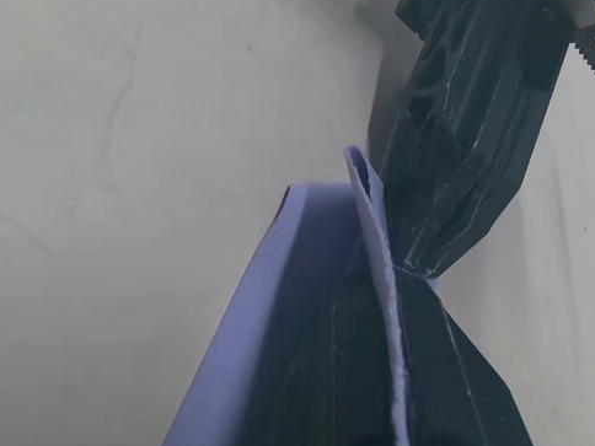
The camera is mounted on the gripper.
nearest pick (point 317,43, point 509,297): point 317,43
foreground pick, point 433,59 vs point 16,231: point 16,231
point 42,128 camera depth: 3 inches
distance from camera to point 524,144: 4 inches
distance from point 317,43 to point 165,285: 3 inches
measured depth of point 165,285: 3 inches
